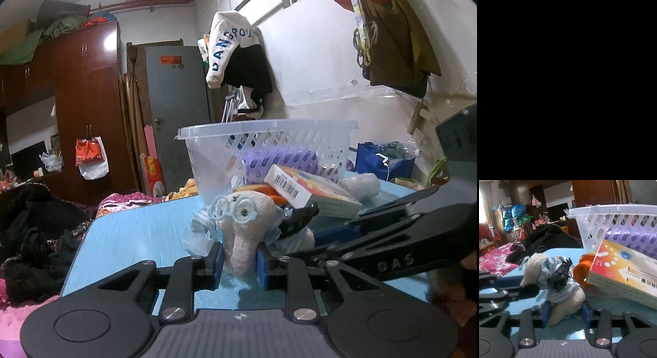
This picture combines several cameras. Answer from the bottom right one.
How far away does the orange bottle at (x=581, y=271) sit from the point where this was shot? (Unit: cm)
18.5 cm.

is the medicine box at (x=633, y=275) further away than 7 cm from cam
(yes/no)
Yes

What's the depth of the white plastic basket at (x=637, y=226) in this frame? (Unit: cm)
It's about 17.6 cm away.

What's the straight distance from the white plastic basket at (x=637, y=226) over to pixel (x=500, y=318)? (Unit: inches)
My estimate is 8.3 in.

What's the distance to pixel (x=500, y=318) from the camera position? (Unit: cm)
About 8.0 cm from the camera.

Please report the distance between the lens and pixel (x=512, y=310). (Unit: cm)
Close to 19.7 cm.

